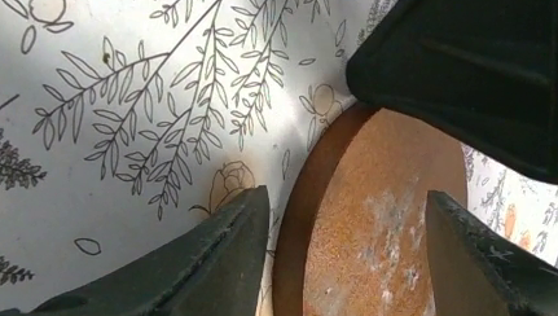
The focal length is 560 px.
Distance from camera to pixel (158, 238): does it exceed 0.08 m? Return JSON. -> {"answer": true}
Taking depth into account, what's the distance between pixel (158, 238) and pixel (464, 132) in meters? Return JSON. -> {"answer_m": 0.080}
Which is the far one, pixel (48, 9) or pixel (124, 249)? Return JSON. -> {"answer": "pixel (124, 249)"}
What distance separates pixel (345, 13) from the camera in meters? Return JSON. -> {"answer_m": 0.173}
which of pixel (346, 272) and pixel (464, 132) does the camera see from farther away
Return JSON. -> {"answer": "pixel (346, 272)"}
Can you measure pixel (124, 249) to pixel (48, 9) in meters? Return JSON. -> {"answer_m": 0.053}
